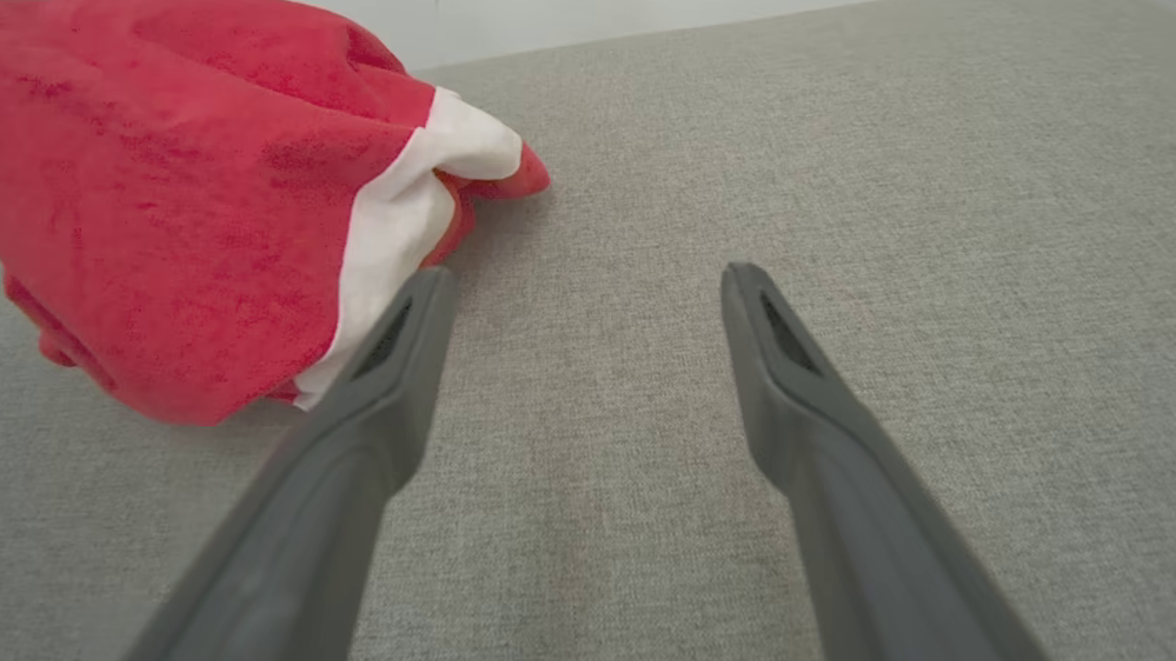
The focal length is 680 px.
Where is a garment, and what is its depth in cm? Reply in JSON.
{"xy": [216, 173], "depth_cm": 17.5}
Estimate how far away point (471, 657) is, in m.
0.16
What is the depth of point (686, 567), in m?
0.17
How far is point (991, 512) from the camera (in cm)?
16.4
